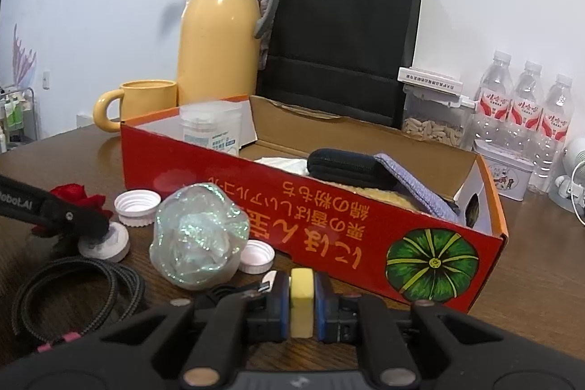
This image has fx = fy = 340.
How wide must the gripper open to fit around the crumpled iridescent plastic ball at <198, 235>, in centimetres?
About 5.5 cm.
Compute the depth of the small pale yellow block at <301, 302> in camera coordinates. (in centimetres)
Somewhere near 10.9 cm.
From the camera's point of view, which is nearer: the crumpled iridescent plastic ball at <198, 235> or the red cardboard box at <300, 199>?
I'd say the crumpled iridescent plastic ball.
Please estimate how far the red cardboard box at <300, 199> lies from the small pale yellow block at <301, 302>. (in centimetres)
About 11.4 cm apart.
